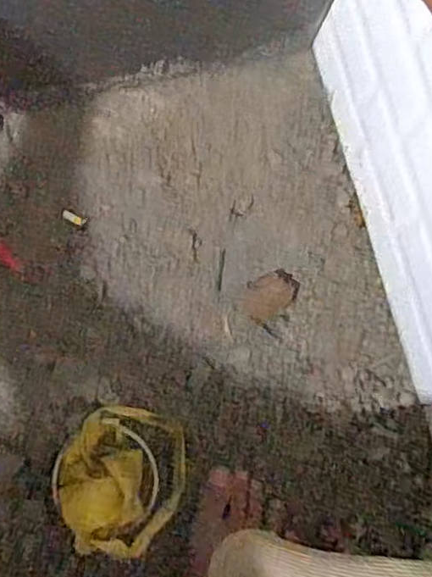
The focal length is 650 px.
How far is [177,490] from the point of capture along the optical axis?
63.9 cm

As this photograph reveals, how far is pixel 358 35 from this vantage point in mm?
583

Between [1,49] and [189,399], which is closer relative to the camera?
[1,49]

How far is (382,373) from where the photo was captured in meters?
0.677

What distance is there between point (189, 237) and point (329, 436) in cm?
24.2

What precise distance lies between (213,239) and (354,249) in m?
0.147

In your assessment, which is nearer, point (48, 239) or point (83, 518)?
point (83, 518)

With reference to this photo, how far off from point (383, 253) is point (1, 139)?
41.5cm

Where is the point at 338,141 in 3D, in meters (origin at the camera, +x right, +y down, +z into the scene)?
(0.129, -0.160, 0.690)

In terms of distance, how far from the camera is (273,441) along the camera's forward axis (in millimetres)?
661

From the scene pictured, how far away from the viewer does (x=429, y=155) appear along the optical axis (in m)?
0.523

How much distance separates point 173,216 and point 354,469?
1.013ft

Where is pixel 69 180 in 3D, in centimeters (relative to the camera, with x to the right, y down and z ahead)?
(-15.7, -11.7, 66.8)

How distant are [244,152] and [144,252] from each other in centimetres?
15.3

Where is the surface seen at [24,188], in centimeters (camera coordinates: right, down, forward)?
(-20.4, -10.7, 66.3)

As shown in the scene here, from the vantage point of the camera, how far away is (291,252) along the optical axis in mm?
680

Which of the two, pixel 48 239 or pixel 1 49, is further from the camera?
pixel 48 239

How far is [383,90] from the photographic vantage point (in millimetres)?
567

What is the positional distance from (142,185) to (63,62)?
15.4 cm

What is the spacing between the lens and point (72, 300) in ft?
2.143

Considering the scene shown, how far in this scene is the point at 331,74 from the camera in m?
0.669
